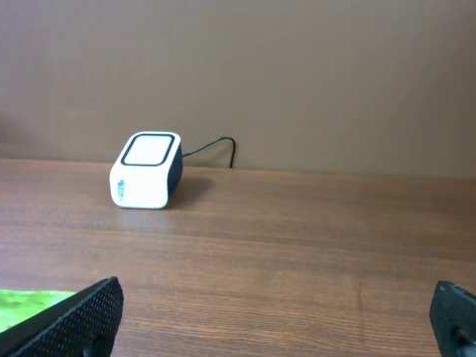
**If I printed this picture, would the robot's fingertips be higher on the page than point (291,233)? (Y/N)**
N

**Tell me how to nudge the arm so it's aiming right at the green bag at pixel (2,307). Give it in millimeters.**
274 left, 179 down

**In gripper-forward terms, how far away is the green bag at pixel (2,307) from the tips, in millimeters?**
161

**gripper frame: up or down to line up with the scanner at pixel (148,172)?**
down

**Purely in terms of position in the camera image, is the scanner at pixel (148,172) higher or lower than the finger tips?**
higher

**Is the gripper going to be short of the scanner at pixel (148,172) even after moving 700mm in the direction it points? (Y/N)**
N

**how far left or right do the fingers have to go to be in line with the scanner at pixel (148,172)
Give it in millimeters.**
193 left

